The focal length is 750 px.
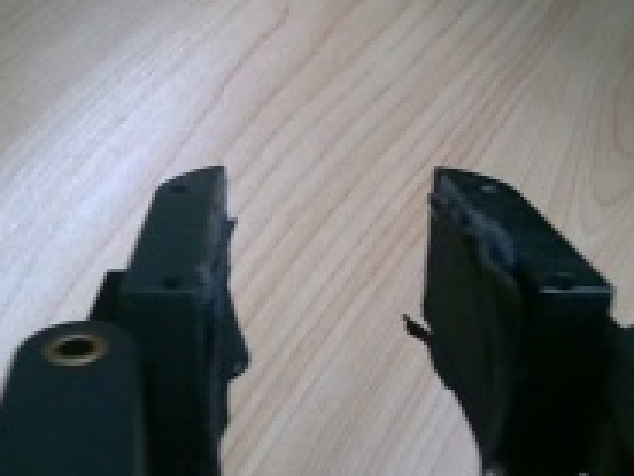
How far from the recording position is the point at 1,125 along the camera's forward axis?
195 mm

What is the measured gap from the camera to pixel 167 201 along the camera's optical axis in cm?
9.7

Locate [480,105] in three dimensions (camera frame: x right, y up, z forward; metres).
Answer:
(0.059, 0.048, 0.276)

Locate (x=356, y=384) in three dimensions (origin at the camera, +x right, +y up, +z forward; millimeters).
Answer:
(11, -41, 211)

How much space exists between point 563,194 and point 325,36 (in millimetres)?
102

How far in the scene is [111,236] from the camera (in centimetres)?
19.7

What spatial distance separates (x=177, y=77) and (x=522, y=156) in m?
0.13

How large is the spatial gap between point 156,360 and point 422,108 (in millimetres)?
202

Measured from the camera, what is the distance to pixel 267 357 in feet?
0.67

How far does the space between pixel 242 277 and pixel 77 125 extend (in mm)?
63

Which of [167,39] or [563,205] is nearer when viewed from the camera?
[167,39]

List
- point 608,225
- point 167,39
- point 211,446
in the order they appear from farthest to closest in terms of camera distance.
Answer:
point 608,225 → point 167,39 → point 211,446

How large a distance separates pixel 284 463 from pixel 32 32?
14.0 cm

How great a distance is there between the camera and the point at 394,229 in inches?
9.34

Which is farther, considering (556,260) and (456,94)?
(456,94)

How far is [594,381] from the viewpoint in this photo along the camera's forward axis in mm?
82

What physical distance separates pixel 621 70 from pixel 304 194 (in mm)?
169

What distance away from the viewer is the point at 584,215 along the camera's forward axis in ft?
0.91

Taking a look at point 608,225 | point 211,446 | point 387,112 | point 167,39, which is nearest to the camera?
point 211,446

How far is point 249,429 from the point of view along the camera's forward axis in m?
0.19

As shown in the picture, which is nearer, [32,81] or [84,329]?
[84,329]

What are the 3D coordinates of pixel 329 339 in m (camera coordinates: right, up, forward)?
(0.003, -0.029, 0.213)

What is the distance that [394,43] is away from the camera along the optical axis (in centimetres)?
27.0
